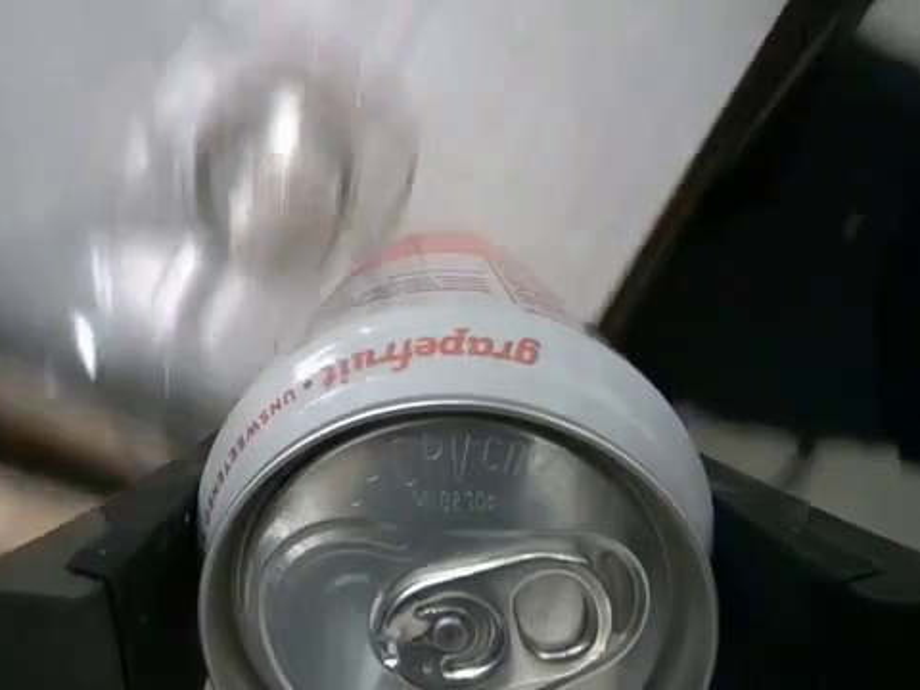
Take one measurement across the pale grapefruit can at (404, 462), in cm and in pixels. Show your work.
True span ≈ 6.3 cm
Opposite edges: (206, 462), (700, 462)
Span in the image = 700 - 206 = 494 px
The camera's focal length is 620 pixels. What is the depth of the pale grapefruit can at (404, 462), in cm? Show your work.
Depth = focal length × true span / span in the image = 620 × 6.3 / 494 = 7.9 cm
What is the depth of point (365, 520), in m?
0.074
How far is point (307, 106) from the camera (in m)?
0.326
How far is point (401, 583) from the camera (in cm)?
7.6
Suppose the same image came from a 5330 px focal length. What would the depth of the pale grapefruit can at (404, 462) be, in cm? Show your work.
Depth = focal length × true span / span in the image = 5330 × 6.3 / 494 = 68.0 cm
